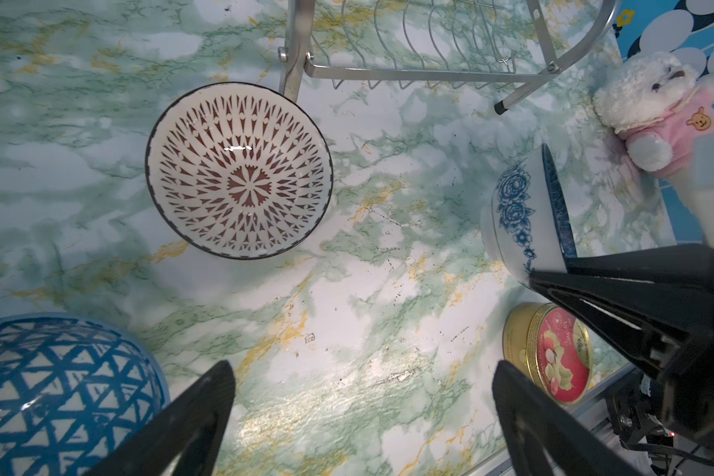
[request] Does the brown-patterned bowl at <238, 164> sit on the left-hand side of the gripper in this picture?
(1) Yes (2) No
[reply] 1
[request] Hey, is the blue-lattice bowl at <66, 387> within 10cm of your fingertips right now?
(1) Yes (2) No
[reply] 2
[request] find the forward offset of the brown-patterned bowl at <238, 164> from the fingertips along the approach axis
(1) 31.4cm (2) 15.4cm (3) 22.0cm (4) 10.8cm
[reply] 2
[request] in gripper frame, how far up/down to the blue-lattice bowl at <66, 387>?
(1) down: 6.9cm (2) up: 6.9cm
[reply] 1
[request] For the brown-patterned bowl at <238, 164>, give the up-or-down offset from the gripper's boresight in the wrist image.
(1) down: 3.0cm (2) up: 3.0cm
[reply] 2
